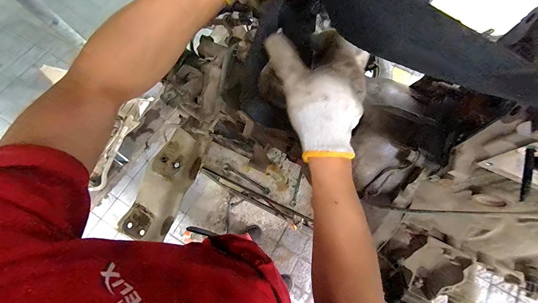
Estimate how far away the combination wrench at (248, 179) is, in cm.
71.7
